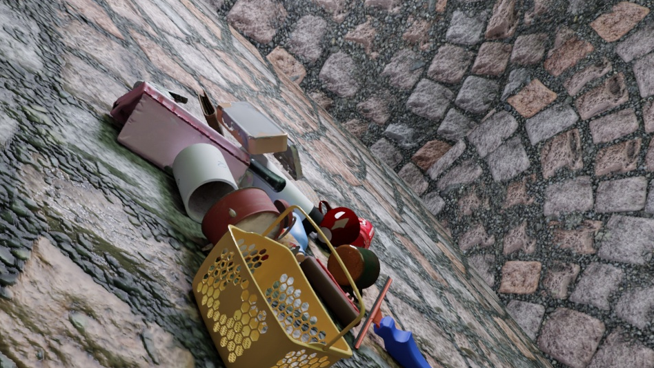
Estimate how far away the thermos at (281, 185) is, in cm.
129.4
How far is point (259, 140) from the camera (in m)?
1.141
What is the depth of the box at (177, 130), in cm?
102.1
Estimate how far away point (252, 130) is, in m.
1.152
